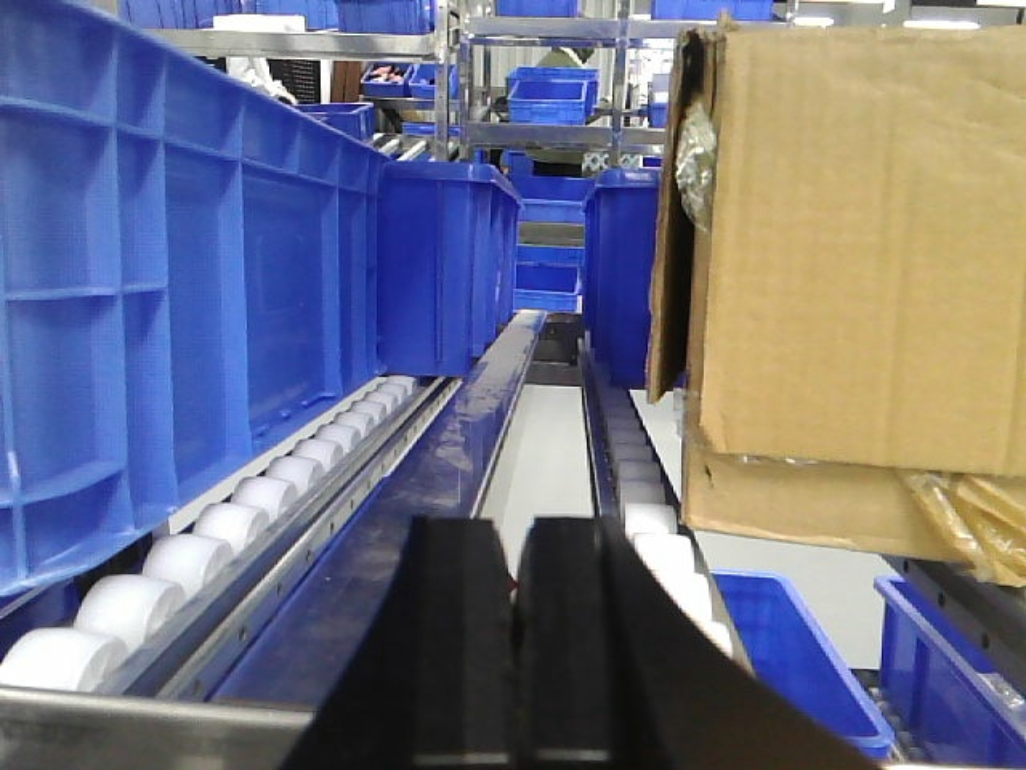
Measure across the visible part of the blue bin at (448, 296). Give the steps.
Physical span ≈ 16.7 cm
Opposite edges: (448, 164), (448, 374)
Span in pixels = 374 - 164 = 210 px
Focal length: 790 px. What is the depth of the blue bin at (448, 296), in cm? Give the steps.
Depth = focal length · physical span / span in pixels = 790 · 16.7 / 210 = 62.8 cm
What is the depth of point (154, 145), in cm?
27.9
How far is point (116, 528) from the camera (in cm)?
26.5
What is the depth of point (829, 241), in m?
0.291
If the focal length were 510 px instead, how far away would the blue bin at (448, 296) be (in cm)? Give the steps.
Depth = focal length · physical span / span in pixels = 510 · 16.7 / 210 = 40.6 cm
